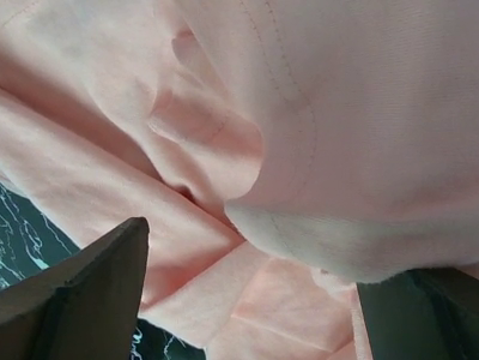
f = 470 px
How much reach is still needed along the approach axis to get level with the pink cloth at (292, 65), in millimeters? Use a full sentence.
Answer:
For the fingertips to be even with the pink cloth at (292, 65), the arm must advance 19 millimeters.
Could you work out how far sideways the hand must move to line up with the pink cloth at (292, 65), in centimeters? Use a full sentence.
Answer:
The side-to-side move that centers the gripper on the pink cloth at (292, 65) is 1.2 centimeters right.
